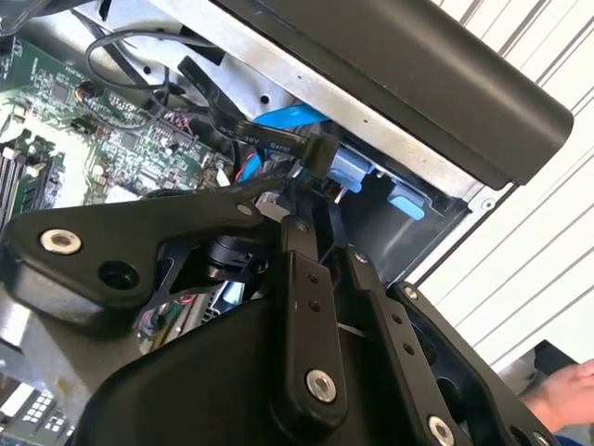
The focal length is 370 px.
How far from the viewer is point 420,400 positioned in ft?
0.234

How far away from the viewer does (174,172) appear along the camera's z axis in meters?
0.311

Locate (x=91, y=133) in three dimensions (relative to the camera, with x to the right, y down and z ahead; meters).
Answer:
(-0.166, -0.072, 0.297)

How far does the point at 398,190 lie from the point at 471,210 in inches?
1.19

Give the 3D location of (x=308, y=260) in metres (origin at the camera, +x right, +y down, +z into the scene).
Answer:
(0.004, 0.011, 0.102)

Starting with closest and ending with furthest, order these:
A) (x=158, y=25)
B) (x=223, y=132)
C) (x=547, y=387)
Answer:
(x=223, y=132) → (x=158, y=25) → (x=547, y=387)

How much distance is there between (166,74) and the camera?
273 mm

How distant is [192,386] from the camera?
63mm

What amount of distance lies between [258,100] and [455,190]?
115 mm

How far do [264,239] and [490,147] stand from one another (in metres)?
0.090

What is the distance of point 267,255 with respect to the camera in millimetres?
116

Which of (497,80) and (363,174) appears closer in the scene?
(497,80)

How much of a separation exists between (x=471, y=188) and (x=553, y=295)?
0.306 meters

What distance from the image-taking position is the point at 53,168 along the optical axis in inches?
12.39

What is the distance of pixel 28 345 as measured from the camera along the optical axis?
0.223 feet

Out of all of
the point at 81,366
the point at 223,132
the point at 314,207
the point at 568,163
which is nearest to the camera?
the point at 81,366

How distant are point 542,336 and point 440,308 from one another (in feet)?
0.422

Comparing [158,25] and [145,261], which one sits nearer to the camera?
[145,261]

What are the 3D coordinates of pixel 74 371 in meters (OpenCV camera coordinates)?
(-0.038, 0.026, 0.063)

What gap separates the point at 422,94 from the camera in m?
0.128

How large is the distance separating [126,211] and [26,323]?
0.101ft

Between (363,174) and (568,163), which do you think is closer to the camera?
(363,174)

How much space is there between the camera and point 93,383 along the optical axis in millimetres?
62
